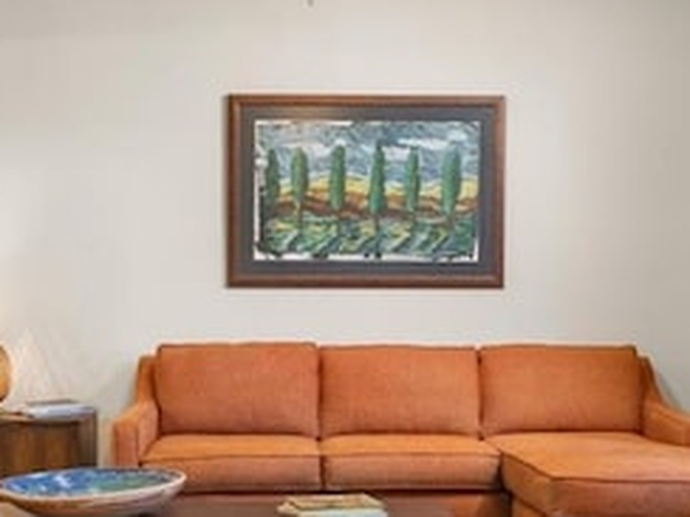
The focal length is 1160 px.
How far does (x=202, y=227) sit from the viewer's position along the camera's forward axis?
5525mm

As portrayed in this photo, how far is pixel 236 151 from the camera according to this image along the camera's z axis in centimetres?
550

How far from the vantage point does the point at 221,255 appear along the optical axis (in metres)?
5.52

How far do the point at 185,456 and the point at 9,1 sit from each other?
2.40m

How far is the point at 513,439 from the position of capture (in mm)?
4994

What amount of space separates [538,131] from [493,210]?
0.44m

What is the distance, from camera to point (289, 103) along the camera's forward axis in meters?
5.52

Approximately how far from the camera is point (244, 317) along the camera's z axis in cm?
552

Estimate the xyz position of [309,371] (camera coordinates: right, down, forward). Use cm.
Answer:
(-16, 52, 530)

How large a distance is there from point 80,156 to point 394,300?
165 centimetres

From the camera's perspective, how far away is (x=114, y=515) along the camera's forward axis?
136 inches

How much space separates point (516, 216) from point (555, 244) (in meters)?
0.24

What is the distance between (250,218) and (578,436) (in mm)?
1816

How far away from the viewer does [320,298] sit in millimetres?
5542

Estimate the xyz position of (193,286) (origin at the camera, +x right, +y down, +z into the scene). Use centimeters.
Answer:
(-72, 14, 551)

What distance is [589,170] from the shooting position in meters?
5.61

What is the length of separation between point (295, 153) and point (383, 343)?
3.26 ft

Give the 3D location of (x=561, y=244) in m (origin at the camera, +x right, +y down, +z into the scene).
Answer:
(1.03, -0.07, 5.59)
